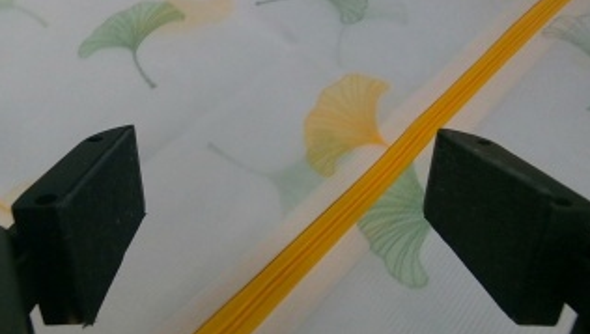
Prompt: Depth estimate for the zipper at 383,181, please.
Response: About 16.1 cm.

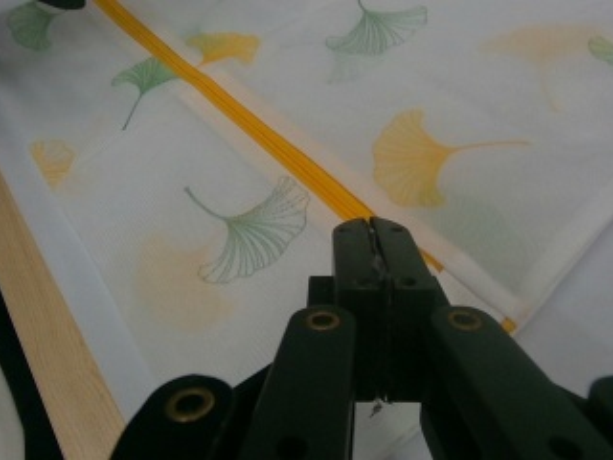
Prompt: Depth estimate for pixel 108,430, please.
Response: About 16.6 cm.

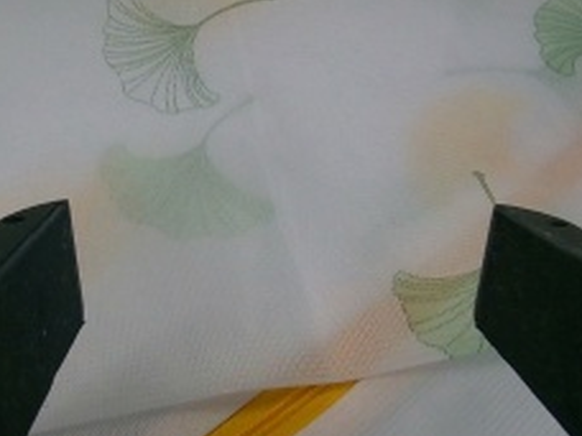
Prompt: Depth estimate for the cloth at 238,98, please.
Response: About 18.8 cm.

